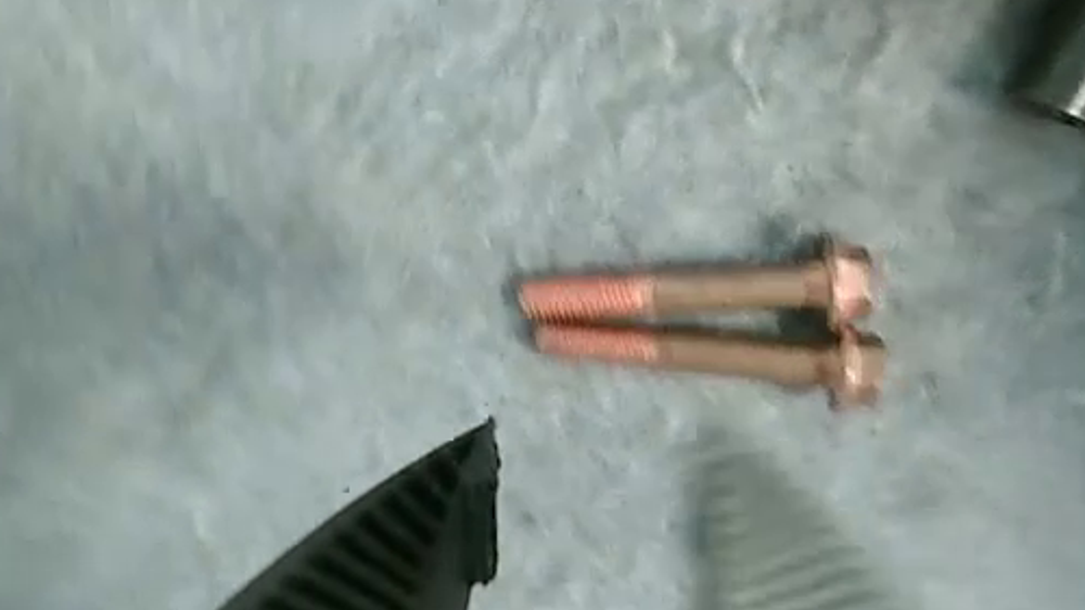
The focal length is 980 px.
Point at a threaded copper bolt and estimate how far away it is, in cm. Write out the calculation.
Position in the image: (834, 281)
Edges: (521, 286), (871, 286)
Apparent size = 871 - 521 = 350 px
True size: about 7.5 cm
Depth = focal length * true size / apparent size = 980 * 7.5 / 350 = 21.0 cm
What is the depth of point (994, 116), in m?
0.201
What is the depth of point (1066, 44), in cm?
18.5
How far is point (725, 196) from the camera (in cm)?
21.2
